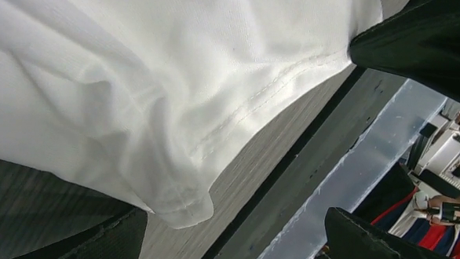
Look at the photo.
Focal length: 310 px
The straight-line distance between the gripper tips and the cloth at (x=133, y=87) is 0.082 meters.
